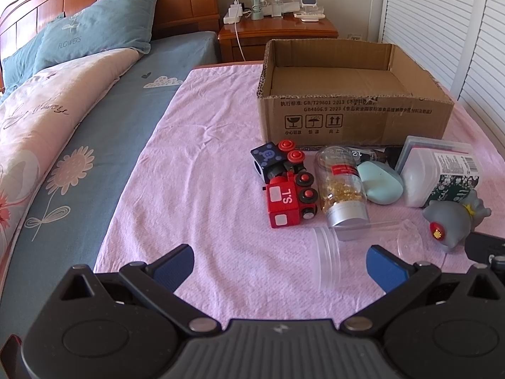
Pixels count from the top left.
Can you tell how far the cardboard box is from the camera? Answer in cm. Round it. -> 29 centimetres
What is the longest measurement of the silver cap? Answer in cm. Round it. -> 4 centimetres
What's the actual width across the red toy train at (x=292, y=197)? Answer in cm. Round it. -> 5 centimetres
The silver cap width? Answer in cm. Round it. -> 2 centimetres
